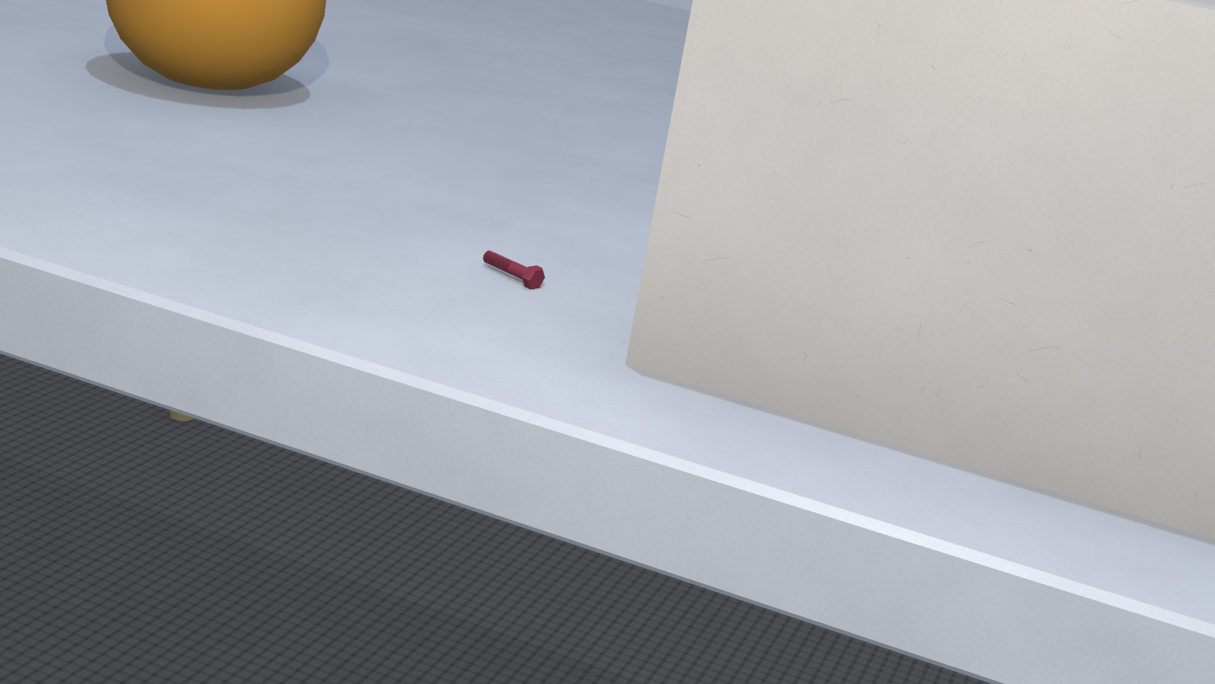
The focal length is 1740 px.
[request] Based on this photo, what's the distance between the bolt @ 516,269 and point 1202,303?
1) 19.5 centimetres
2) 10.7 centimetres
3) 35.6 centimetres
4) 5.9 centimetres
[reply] 1)
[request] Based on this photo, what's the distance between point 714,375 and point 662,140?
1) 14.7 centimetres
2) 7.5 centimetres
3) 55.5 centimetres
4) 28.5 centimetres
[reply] 4)
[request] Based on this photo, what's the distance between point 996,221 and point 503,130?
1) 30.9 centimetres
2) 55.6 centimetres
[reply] 1)
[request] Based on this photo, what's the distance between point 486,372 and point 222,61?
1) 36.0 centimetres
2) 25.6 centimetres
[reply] 2)
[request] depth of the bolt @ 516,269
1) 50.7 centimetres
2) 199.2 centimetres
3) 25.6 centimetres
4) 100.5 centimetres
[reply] 1)
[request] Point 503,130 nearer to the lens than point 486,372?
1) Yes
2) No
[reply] 2)
